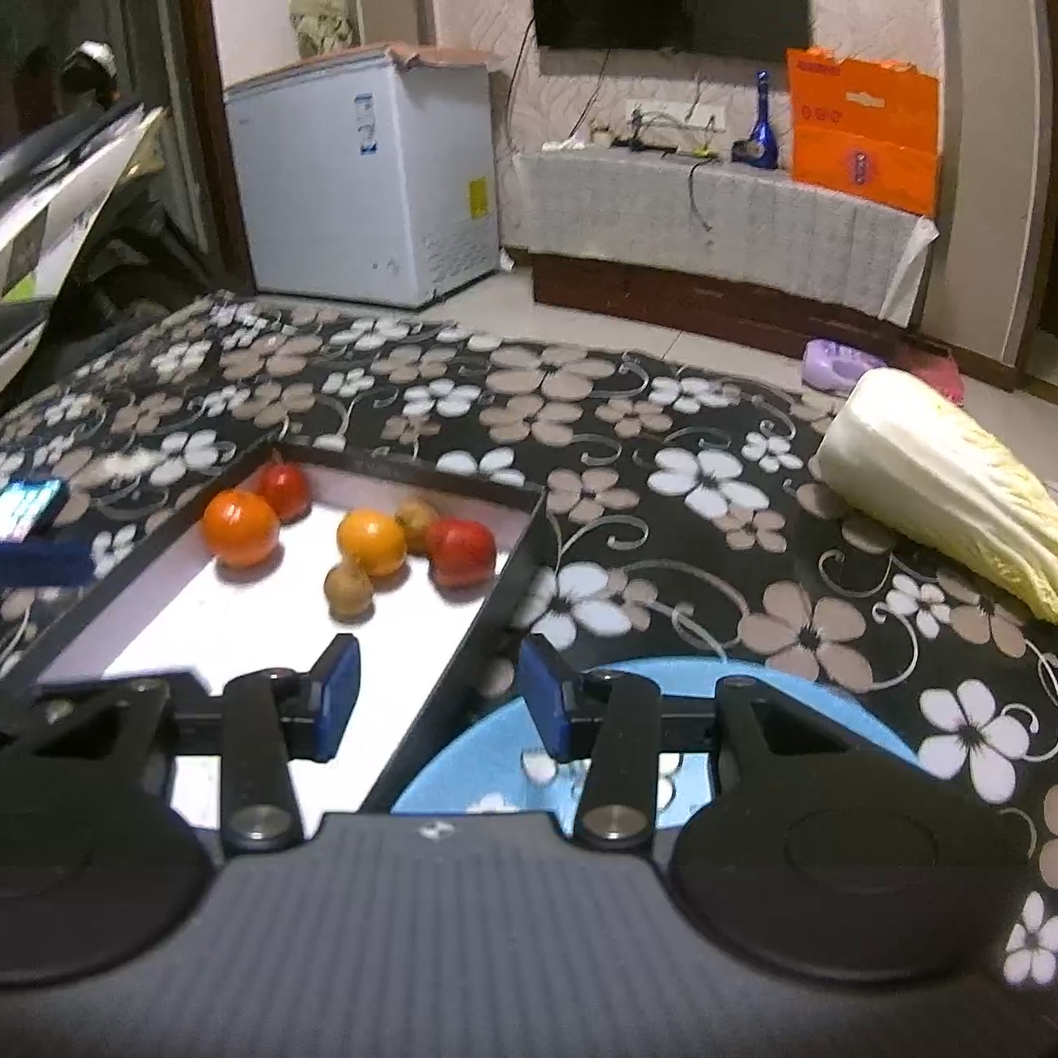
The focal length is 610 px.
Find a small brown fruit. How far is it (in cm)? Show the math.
Position in the image: (350, 592)
Edges: (338, 565), (358, 615)
Apparent size = √((358 - 338)² + (615 - 565)²) = 54 px
Real size ≈ 2.5 cm
Depth = focal length · real size / apparent size = 610 · 2.5 / 54 = 28.2 cm
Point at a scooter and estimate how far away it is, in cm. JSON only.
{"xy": [52, 244], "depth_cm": 91.5}
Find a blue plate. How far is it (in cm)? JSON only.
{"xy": [495, 769], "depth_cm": 19.3}
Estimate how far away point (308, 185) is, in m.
1.83
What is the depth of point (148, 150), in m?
1.05
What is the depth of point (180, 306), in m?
1.37
